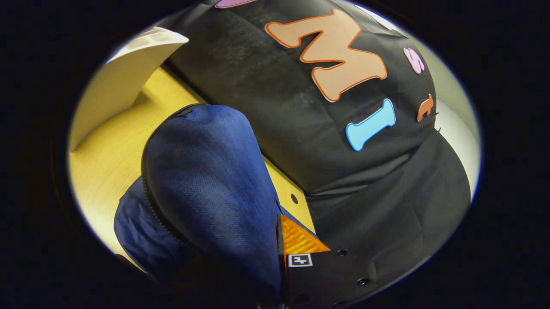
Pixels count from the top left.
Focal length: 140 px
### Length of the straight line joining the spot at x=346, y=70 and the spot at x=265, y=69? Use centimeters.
They're about 25.4 centimeters apart.

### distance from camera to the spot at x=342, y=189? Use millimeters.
Maybe 741 millimeters.

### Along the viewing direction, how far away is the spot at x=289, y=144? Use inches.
Maybe 20.2 inches.

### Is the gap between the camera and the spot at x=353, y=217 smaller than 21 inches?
No.

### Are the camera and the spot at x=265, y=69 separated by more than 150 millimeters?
Yes.

